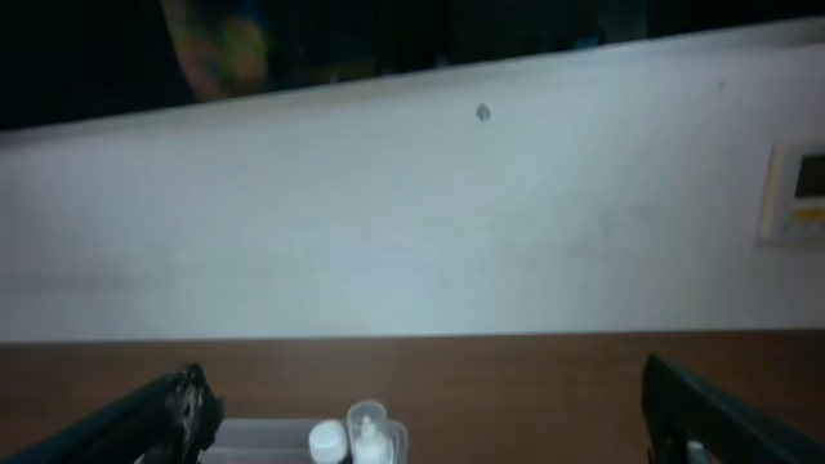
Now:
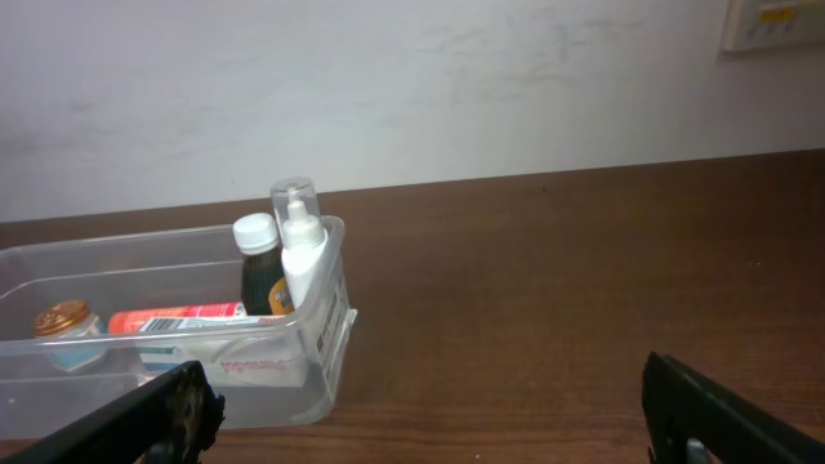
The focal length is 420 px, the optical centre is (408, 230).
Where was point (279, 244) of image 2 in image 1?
[349, 456]
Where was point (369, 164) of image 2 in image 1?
[419, 314]
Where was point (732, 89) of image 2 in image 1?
[773, 271]
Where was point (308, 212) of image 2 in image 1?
[379, 434]
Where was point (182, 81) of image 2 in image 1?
[258, 236]
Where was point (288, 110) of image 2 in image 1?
[348, 264]
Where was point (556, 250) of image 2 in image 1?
[602, 443]
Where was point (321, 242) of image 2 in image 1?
[389, 460]
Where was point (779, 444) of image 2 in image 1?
on the gripper
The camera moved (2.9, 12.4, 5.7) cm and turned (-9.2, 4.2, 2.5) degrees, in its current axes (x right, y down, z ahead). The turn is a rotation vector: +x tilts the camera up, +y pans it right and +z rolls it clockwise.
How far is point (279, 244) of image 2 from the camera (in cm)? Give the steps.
Match in image 1: (349, 456)
Lens distortion: small
With the camera's turn undone = (349, 456) rotated by (9.2, -4.2, -2.5) degrees = (330, 380)
Disparity in y = 380 - 244 = 136 px
Pixels from centre = 380 - 230 = 150 px
Depth = (focal length · move down - pixels from centre · move ahead) / disparity = (420 · 12.4 - 150 · 5.7) / 136 = (5208 - 855) / 136 = 4353 / 136 = 32.0 cm
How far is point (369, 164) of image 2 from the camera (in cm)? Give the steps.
Match in image 1: (419, 314)
Lens distortion: small
With the camera's turn undone = (419, 314) rotated by (9.2, -4.2, -2.5) degrees = (390, 246)
Disparity in y = 246 - 164 = 82 px
Pixels from centre = 246 - 230 = 16 px
Depth = (focal length · move down - pixels from centre · move ahead) / disparity = (420 · 12.4 - 16 · 5.7) / 82 = (5208 - 91.2) / 82 = 5116.8 / 82 = 62.4 cm
